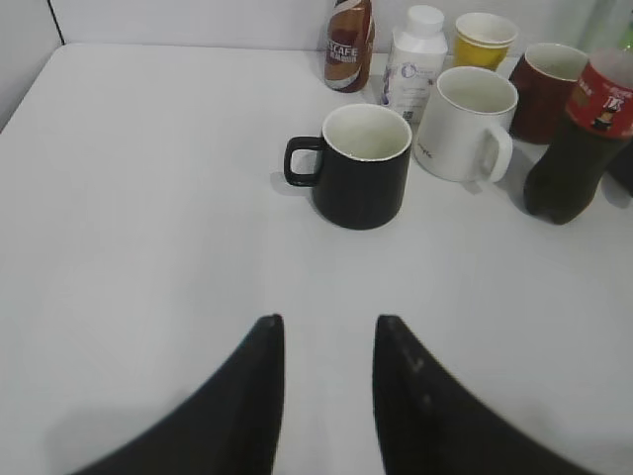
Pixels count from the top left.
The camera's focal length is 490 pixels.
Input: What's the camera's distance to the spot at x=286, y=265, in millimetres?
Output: The spot at x=286, y=265 sits about 423 millimetres away.
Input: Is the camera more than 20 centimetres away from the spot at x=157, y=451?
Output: no
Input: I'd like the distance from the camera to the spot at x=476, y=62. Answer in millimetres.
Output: Maybe 575 millimetres.
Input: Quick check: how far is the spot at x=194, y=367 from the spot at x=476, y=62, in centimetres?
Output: 45.8 centimetres or so.
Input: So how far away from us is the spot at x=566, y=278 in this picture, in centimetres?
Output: That's 43.1 centimetres.
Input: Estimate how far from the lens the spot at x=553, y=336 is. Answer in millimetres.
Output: The camera is 389 millimetres from the spot at x=553, y=336.
